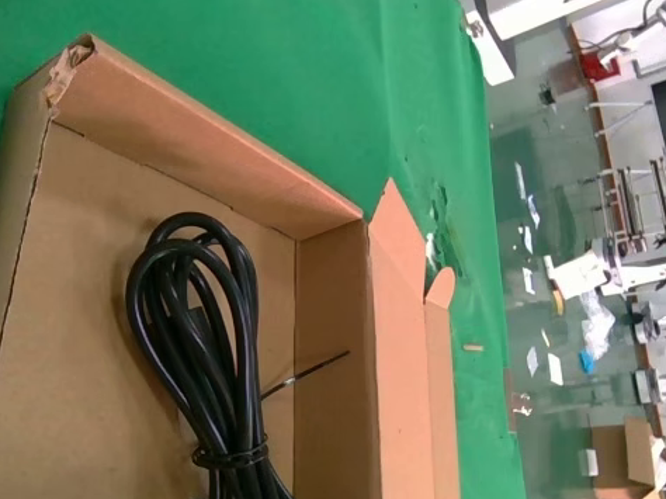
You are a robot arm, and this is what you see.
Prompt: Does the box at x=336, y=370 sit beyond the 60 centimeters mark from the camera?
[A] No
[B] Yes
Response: A

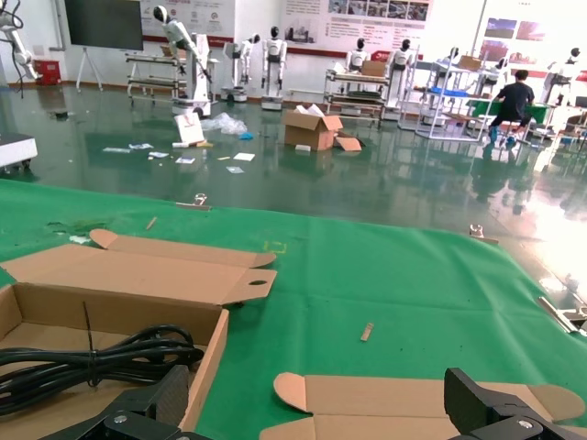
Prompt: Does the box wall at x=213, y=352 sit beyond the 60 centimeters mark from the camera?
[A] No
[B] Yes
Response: A

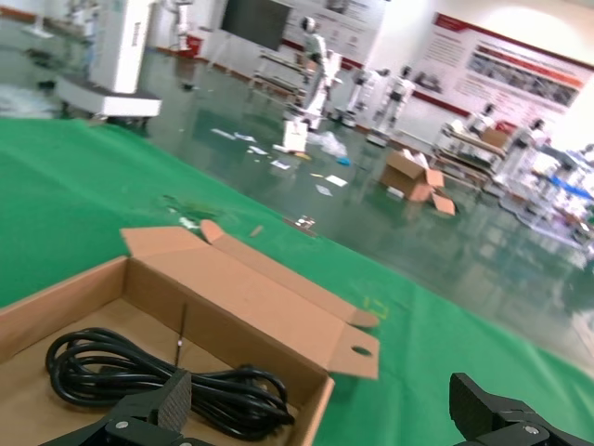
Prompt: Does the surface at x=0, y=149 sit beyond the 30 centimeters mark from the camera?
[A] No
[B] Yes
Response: B

